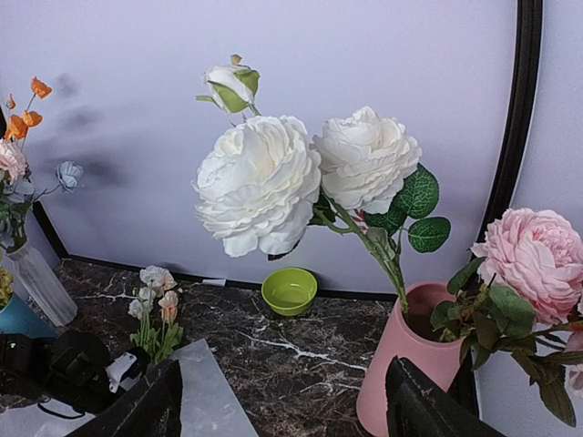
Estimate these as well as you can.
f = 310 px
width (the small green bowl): 4.3 inches
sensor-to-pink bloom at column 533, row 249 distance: 4.7 inches
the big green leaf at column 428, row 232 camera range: 8.7 inches
